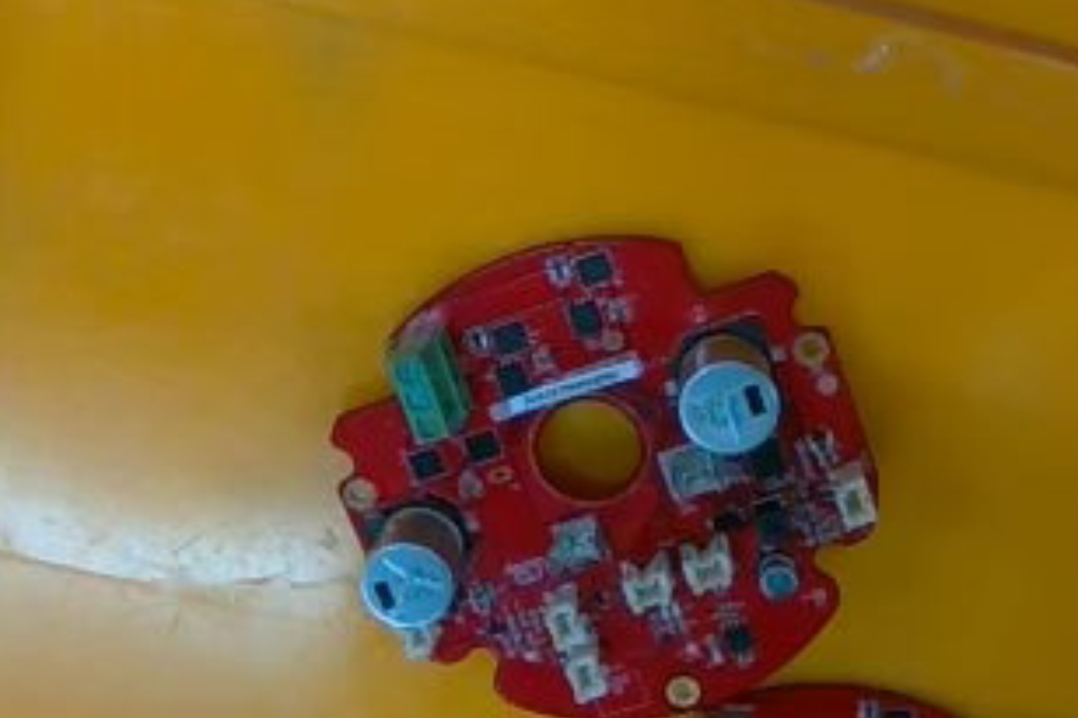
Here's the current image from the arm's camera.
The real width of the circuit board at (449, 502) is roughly 9.2 cm.
